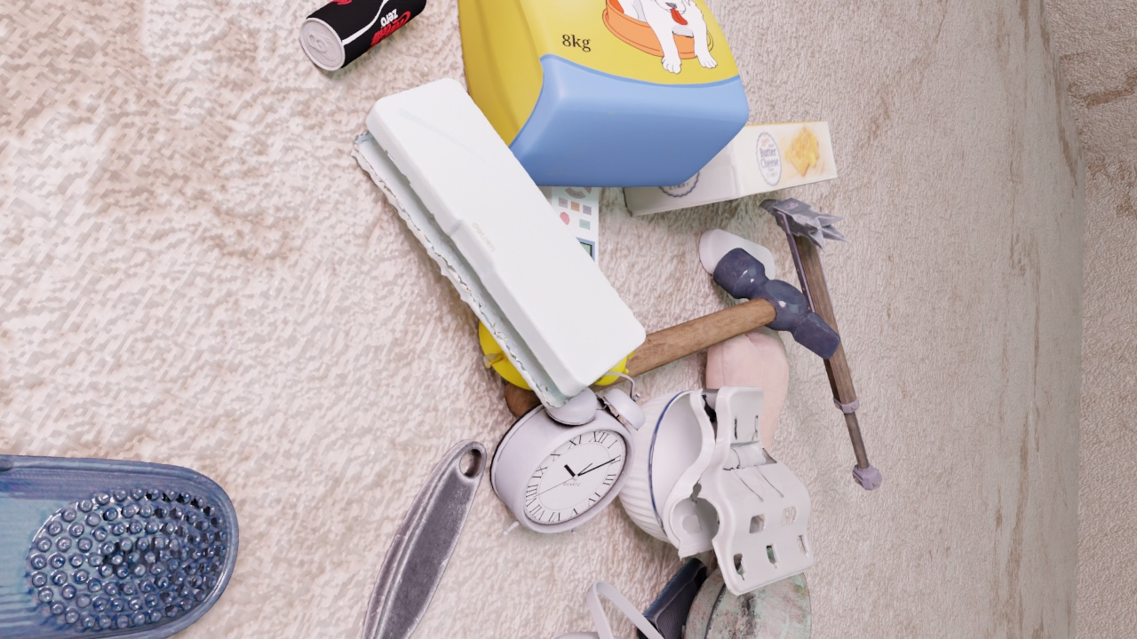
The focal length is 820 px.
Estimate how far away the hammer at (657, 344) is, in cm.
64.0
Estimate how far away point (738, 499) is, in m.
0.560
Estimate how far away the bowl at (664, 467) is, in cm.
63.6
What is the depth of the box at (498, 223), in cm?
47.2
